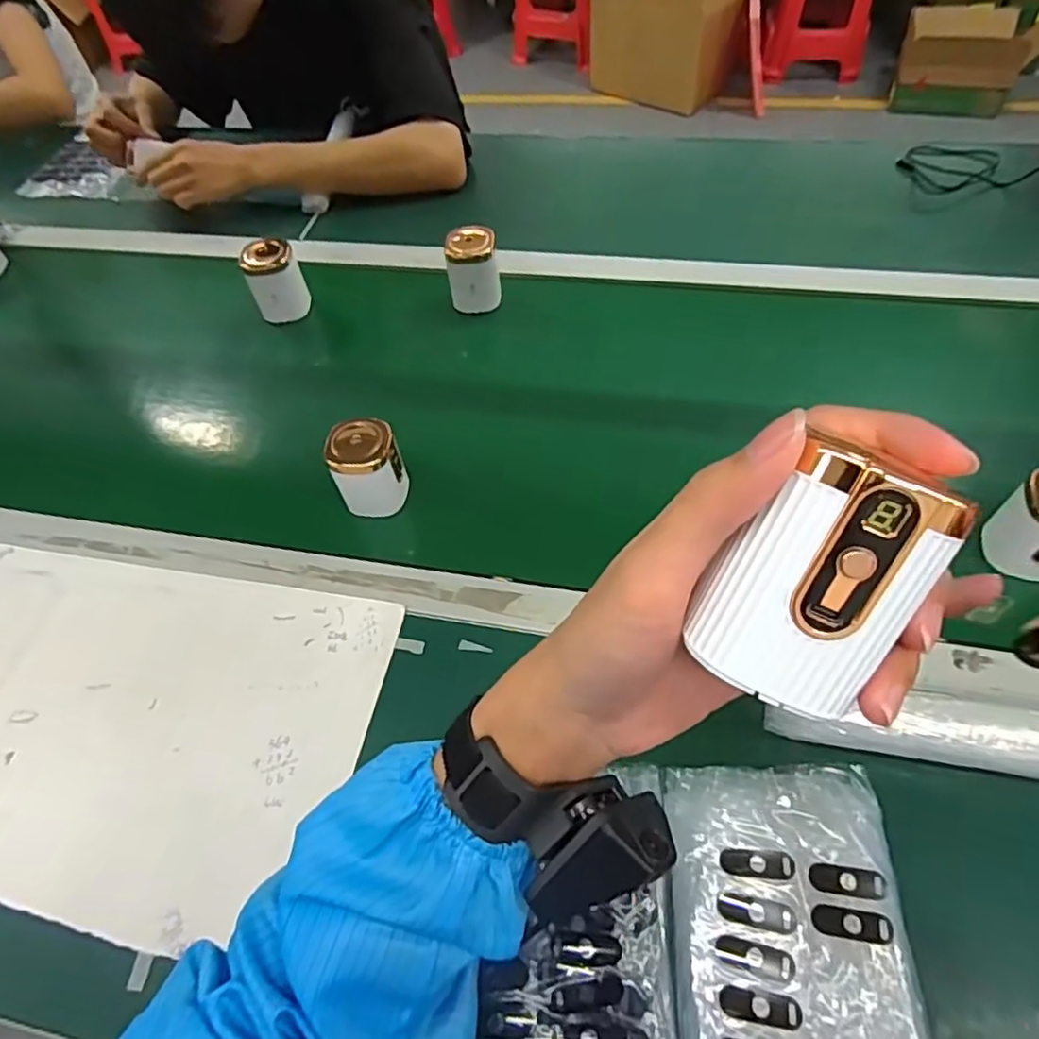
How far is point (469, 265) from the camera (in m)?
0.692
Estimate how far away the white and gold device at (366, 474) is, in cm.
56.0
